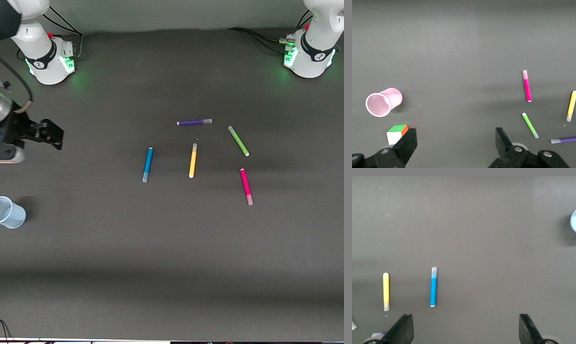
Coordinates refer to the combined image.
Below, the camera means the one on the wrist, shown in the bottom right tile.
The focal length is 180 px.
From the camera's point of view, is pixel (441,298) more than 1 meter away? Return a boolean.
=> false
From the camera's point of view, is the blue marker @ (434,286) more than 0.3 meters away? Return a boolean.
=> true
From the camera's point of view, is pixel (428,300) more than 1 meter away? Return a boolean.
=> false
